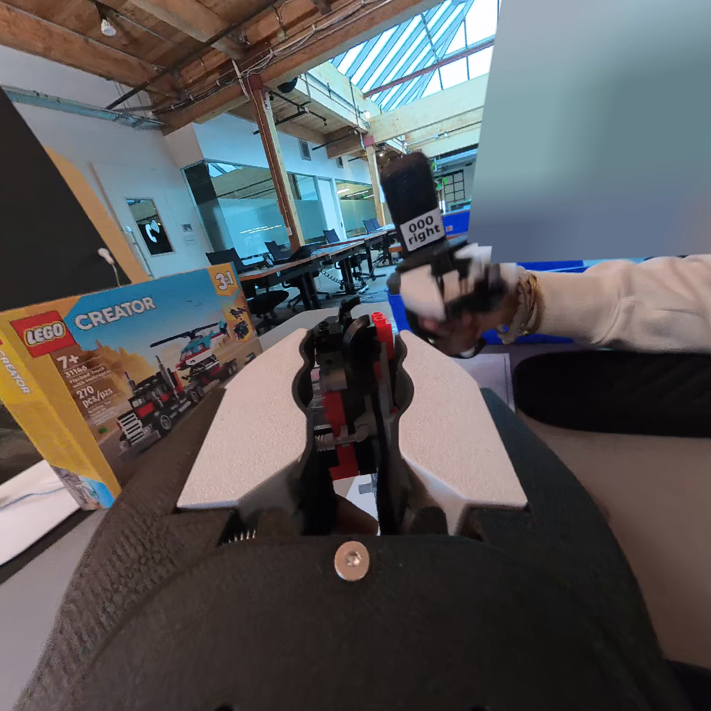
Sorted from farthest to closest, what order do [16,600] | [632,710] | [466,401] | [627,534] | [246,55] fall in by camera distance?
[246,55] > [16,600] > [627,534] > [466,401] > [632,710]

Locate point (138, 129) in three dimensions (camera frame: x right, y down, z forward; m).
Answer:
(-3.201, -3.332, 4.404)

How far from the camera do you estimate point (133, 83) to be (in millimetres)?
3889

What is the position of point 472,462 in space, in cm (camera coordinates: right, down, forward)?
(2.7, 2.5, 7.0)

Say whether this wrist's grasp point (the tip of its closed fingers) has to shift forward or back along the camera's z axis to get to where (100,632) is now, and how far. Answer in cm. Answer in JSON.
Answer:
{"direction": "back", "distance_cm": 9.9}

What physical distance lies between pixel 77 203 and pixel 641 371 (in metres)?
0.656

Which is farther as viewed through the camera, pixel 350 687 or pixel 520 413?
pixel 520 413

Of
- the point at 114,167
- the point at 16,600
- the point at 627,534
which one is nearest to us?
the point at 627,534

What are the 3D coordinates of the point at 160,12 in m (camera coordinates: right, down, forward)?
(-1.856, -3.276, 2.845)

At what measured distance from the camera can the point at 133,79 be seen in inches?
151.30

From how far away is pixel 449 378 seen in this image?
9.6cm

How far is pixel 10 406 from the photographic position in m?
0.245

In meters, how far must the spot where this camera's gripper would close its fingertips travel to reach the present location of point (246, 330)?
0.353

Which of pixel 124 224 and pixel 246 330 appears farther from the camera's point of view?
pixel 124 224

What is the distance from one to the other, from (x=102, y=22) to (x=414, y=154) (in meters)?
4.866

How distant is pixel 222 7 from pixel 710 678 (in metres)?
5.364

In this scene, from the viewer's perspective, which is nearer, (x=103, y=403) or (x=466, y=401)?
(x=466, y=401)

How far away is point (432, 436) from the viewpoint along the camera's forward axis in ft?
0.250

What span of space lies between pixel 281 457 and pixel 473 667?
0.049 meters

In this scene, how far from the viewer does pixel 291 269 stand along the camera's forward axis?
2.837m

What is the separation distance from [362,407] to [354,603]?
86 mm

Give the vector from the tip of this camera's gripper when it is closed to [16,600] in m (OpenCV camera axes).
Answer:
(-0.245, 0.187, 0.073)

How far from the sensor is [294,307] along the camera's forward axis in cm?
436.2

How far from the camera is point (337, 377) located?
123mm

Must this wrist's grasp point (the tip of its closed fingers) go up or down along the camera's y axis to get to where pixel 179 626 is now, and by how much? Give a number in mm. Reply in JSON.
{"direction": "down", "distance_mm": 48}

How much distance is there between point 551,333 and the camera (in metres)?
0.329

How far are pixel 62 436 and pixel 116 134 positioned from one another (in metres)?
5.848
